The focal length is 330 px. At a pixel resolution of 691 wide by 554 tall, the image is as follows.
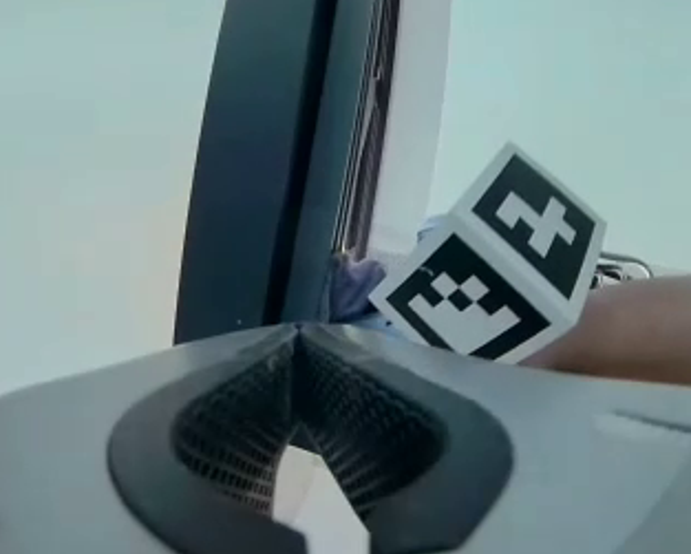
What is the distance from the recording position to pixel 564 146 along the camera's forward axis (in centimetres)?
43.9

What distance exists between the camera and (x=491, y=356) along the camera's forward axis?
5.82 inches

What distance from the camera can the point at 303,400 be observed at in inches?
4.60

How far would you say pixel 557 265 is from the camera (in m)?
0.127

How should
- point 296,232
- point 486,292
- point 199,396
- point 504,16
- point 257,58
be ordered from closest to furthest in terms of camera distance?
point 199,396 < point 486,292 < point 257,58 < point 296,232 < point 504,16

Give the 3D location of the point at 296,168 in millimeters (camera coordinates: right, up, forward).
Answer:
(-34, 76, 225)

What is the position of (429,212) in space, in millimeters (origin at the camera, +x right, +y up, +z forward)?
(137, 99, 531)

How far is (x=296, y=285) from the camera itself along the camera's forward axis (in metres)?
0.262

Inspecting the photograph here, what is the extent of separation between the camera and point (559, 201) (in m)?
0.141

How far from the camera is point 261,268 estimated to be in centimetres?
23.8

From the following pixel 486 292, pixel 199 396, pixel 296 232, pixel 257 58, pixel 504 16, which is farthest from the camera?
pixel 504 16

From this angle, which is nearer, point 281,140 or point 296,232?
point 281,140

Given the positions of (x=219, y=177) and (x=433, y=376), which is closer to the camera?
(x=433, y=376)

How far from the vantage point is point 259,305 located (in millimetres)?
246

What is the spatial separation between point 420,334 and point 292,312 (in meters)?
0.130

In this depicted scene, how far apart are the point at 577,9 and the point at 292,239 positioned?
1.651 ft

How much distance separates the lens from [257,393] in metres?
0.098

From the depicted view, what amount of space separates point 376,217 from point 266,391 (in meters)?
0.471

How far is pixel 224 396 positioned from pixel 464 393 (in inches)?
2.26

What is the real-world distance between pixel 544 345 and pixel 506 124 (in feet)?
1.382

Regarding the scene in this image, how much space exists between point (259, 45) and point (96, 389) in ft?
0.748

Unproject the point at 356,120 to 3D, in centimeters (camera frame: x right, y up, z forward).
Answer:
(1.0, 11.3, 22.5)
